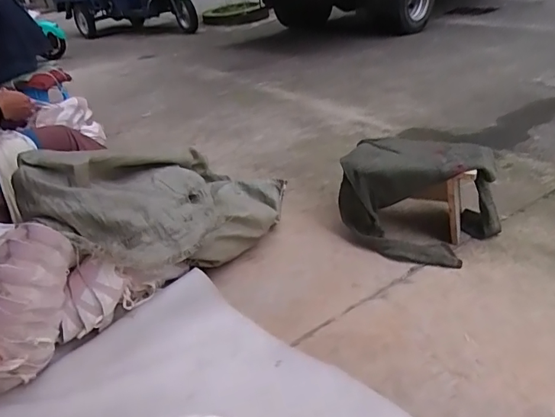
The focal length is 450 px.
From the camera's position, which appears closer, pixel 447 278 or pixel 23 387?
pixel 23 387

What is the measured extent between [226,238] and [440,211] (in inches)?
26.51

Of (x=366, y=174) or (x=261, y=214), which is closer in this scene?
(x=366, y=174)

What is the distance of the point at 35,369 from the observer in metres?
0.95

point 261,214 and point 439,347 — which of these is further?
point 261,214

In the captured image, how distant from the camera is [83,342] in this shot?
1056 mm

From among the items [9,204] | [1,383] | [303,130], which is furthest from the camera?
[303,130]

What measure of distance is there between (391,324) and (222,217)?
50.4 cm

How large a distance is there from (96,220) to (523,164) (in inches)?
56.33

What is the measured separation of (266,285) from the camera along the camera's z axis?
1208 mm

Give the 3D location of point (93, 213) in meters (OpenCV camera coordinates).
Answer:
(-0.428, 0.012, 1.052)

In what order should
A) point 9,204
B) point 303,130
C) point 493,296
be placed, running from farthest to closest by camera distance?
point 303,130, point 9,204, point 493,296

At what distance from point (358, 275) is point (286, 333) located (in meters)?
0.27

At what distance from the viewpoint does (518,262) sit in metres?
1.18

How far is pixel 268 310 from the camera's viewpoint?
1121 millimetres

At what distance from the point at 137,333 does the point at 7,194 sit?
1.755 ft

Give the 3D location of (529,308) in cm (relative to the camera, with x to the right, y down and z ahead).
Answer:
(58.0, 23.1, 104.3)

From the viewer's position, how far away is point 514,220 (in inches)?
52.76

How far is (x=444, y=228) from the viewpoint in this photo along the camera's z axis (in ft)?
4.49

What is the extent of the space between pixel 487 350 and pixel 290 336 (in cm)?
42.1

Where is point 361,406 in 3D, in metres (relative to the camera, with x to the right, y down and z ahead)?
(0.155, 0.366, 0.841)

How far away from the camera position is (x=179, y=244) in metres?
1.14

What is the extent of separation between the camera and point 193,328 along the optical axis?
1034 mm
